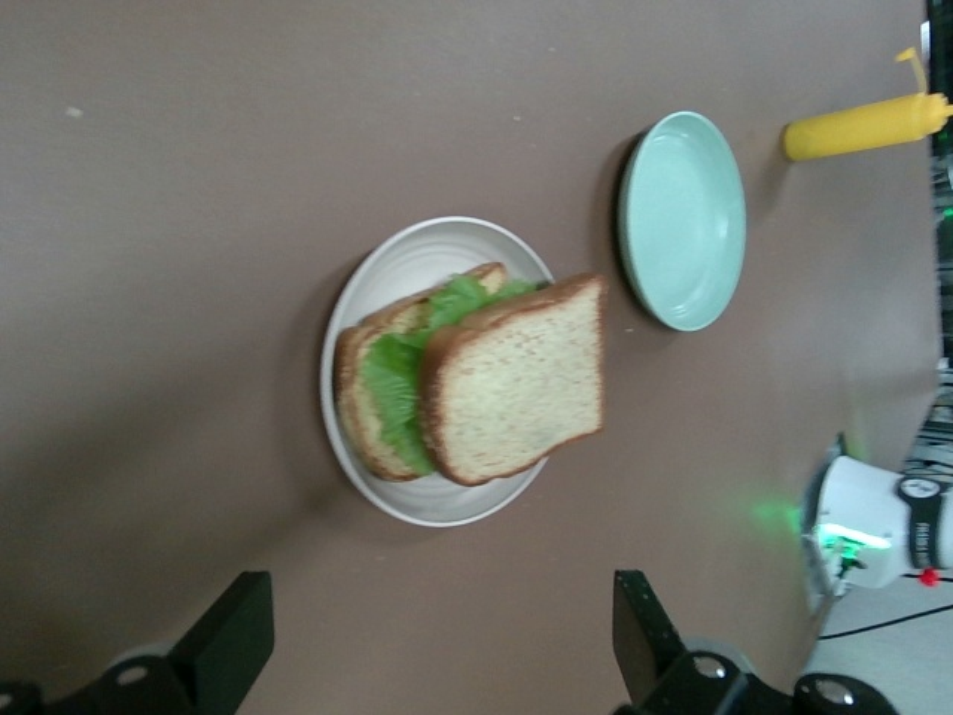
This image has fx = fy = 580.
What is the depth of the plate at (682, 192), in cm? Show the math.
Actual size ~ 19.6 cm
Opposite edges: (681, 112), (681, 329)
Size in pixels = 329 - 112 = 217 px
Distance from the camera = focal length * actual size / size in pixels = 580 * 19.6 / 217 = 52.4 cm
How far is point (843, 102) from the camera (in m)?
0.82
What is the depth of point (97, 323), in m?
0.27
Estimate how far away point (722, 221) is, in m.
0.59
